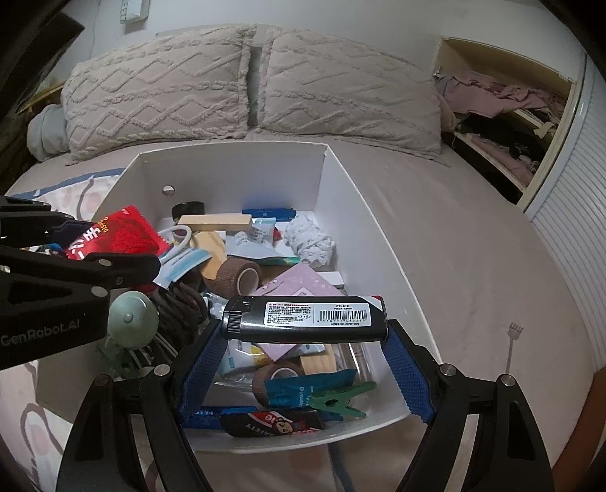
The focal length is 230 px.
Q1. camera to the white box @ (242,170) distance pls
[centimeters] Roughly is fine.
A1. 29 cm or so.

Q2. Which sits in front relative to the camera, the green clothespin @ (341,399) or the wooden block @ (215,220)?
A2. Should be the green clothespin.

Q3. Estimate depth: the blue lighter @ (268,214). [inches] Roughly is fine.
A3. About 13 in.

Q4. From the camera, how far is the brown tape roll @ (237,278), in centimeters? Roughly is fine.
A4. I'd estimate 21 cm.

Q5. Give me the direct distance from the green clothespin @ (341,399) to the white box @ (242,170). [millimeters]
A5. Just about 286 mm.

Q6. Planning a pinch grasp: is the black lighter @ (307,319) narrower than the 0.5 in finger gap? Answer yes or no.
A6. No

